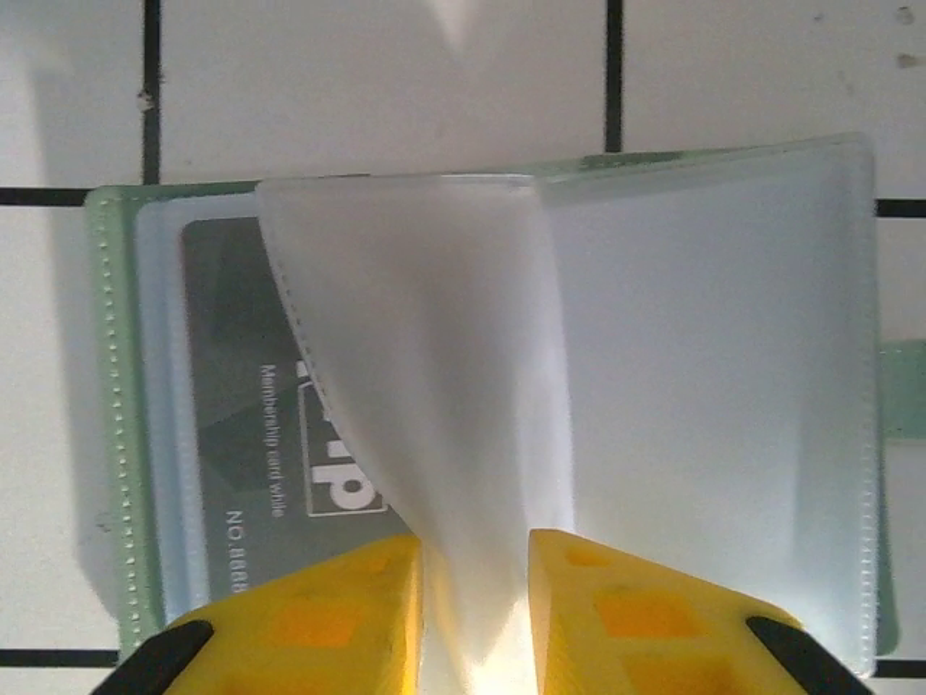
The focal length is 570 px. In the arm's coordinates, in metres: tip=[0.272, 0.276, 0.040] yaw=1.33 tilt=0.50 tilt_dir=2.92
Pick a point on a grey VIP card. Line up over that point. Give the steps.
Grey VIP card: at (291, 503)
Spot straight below the gripper: (475, 530)
Offset right in the picture ~ -0.036 m
Offset up in the picture ~ 0.005 m
Picture right, in the arm's axes = (cos(yaw), sin(yaw)) = (cos(1.33), sin(1.33)) = (0.238, 0.971)
Picture up, in the arm's axes = (-sin(yaw), cos(yaw)) = (-0.971, 0.238)
Move = offset right * picture right + offset up * picture up = -0.036 * (0.238, 0.971) + 0.005 * (-0.971, 0.238) = (-0.013, -0.034) m
Target = tip + move = (0.272, 0.276) + (-0.013, -0.034) = (0.259, 0.242) m
Length of the move = sqrt((-0.013)**2 + (-0.034)**2) = 0.036 m
Lined up already (within 0.02 m)? 0.036 >= 0.02, so no
